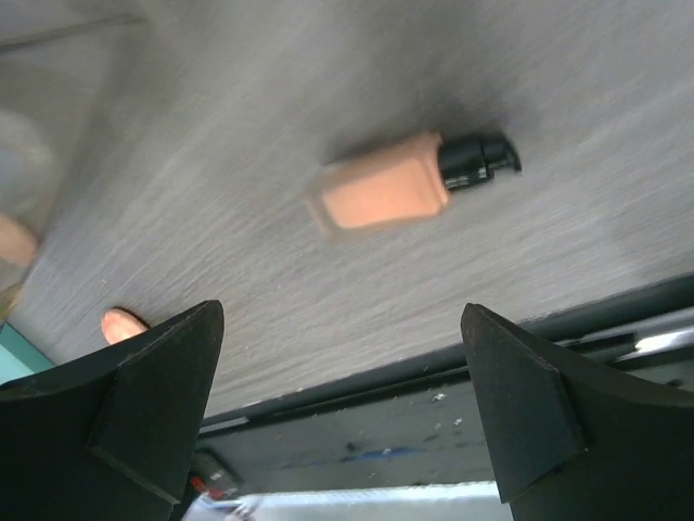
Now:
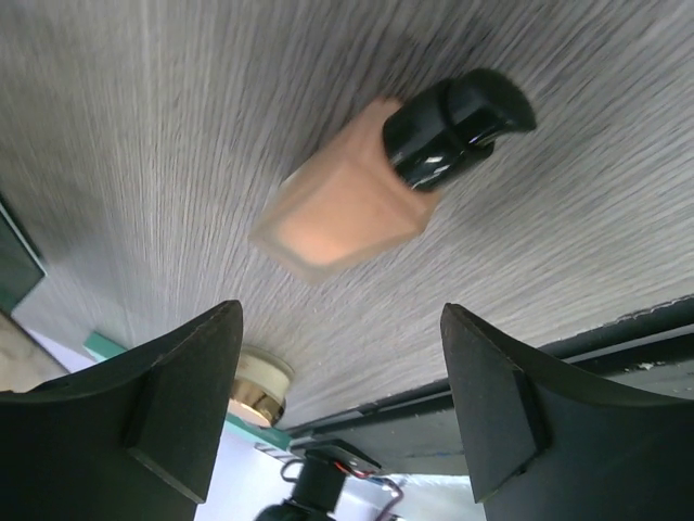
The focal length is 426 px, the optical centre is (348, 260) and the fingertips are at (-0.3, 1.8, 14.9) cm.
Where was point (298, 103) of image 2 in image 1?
[371, 116]
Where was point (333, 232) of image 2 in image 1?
[375, 203]
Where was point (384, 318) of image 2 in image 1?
[339, 304]
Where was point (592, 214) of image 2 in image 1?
[523, 240]
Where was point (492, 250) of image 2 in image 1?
[452, 255]
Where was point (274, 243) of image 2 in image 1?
[319, 202]
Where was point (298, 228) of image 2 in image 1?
[349, 194]
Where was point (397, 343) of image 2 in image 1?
[338, 331]
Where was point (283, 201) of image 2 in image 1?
[341, 174]
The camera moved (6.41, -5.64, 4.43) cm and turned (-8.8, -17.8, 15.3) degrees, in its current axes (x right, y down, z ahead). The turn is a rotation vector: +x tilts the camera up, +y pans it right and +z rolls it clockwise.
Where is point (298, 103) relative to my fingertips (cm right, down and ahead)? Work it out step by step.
In image 1: (371, 116)
Lens distortion: small
Corrected for the turn = (371, 116) rotated by (8.8, 17.8, -15.3) degrees = (461, 8)
Shift in x = 461 - 298 = 163 px
Pixels from centre = 461 - 348 = 113 px
Depth = (focal length × move right - pixels from centre × move ahead) / shift = (426 × 6.41 - 113 × 4.43) / 163 = (2730.66 - 500.59) / 163 = 2230.07 / 163 = 13.7 cm
Right of the camera = (x - centre x) × depth / focal length = (298 - 348) × 13.7 / 426 = -1.6 cm
Down from the camera = (y - centre y) × depth / focal length = (103 - 260) × 13.7 / 426 = -5.0 cm
Offset = (right, down, depth) - fingertips = (-1.6, -5.0, 13.7) - (-0.3, 1.8, 14.9) = (-1.3, -6.8, -1.2) cm
Between the fingers? no
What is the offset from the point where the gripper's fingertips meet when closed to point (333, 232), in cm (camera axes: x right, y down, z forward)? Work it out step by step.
In image 1: (375, 203)
Lens distortion: small
Corrected for the turn = (375, 203) rotated by (8.8, 17.8, -15.3) degrees = (490, 104)
Shift in x = 490 - 333 = 157 px
Pixels from centre = 490 - 348 = 142 px
Depth = (focal length × move right - pixels from centre × move ahead) / shift = (426 × 6.41 - 142 × 4.43) / 157 = (2730.66 - 629.06) / 157 = 2101.6 / 157 = 13.4 cm
Right of the camera = (x - centre x) × depth / focal length = (333 - 348) × 13.4 / 426 = -0.5 cm
Down from the camera = (y - centre y) × depth / focal length = (232 - 260) × 13.4 / 426 = -0.9 cm
Offset = (right, down, depth) - fingertips = (-0.5, -0.9, 13.4) - (-0.3, 1.8, 14.9) = (-0.2, -2.7, -1.5) cm
Between the fingers? no
